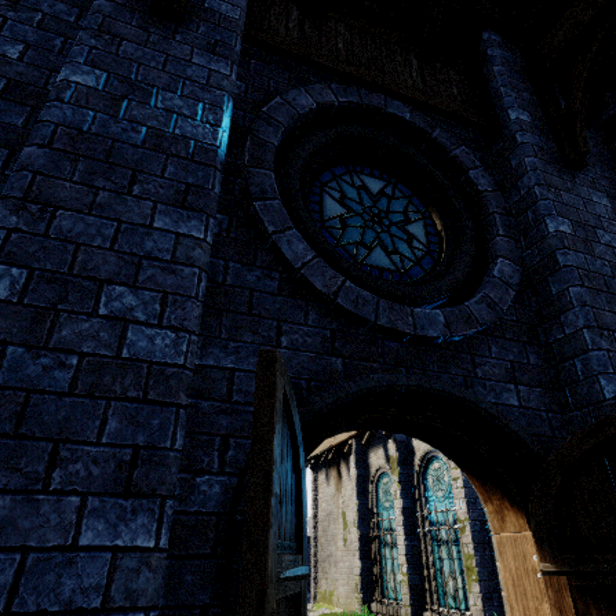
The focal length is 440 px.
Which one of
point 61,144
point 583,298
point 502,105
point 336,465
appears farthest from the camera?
point 336,465

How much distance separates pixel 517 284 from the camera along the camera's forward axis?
12.0 ft

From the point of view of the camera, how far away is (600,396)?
313cm

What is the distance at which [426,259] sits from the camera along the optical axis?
392 cm

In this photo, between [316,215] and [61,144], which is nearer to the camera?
[61,144]

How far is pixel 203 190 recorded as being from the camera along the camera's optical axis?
2.60 metres

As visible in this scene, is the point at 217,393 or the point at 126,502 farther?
the point at 217,393

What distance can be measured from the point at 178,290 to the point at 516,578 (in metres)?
2.83

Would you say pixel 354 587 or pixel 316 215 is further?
pixel 354 587

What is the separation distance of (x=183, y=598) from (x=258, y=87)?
3723 millimetres

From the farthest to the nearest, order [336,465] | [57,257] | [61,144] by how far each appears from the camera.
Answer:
1. [336,465]
2. [61,144]
3. [57,257]

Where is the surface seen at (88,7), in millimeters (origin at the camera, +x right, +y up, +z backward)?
(-1696, 2331, -3397)

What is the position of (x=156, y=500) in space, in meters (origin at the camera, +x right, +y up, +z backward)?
(-0.61, -0.77, -1.79)

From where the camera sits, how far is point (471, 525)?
34.5 ft

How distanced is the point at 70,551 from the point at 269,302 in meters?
1.66

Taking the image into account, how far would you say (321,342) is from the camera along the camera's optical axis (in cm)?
287

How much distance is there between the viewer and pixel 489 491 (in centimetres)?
314

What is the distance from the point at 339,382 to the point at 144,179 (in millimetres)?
1627

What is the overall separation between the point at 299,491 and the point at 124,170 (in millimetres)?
1972

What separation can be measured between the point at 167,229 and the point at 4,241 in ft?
2.40

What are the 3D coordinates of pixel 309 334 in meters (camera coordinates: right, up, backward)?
(0.01, -0.17, -2.87)

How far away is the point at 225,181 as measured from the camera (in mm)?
3211

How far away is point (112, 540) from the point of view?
1685 millimetres
